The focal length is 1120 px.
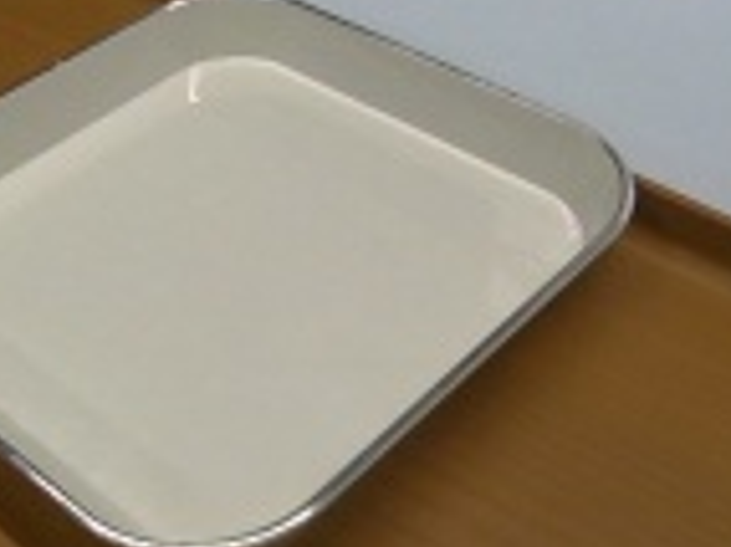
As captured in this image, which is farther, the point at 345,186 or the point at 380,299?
the point at 345,186

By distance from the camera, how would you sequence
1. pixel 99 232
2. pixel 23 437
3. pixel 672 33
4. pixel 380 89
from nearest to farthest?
pixel 23 437 < pixel 99 232 < pixel 380 89 < pixel 672 33

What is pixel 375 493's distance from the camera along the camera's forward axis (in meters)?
0.21

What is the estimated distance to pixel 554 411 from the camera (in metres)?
0.23

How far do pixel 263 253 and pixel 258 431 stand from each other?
5.5cm

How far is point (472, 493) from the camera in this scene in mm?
215

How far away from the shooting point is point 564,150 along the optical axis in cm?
27.1

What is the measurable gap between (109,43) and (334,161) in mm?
70

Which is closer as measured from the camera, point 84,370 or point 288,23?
point 84,370

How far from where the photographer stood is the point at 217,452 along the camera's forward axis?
8.83 inches

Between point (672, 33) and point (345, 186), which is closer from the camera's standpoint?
point (345, 186)

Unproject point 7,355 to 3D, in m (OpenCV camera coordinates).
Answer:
(-0.081, 0.019, 0.247)

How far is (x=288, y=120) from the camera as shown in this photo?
30.6cm

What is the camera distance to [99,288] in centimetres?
26.1

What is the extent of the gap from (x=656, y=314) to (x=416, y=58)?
9.5 cm

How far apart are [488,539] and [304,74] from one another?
0.16 m

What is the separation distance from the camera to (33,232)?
0.28 m

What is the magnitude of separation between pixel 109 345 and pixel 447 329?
2.97 inches

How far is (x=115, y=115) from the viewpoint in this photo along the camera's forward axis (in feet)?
1.00

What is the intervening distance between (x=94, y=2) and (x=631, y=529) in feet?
0.81

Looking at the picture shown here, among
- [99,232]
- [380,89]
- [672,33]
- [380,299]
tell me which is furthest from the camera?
[672,33]

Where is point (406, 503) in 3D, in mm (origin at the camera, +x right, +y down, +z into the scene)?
(8, 45, 214)

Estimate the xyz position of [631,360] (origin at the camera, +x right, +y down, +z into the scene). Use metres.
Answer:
(0.056, 0.019, 0.237)
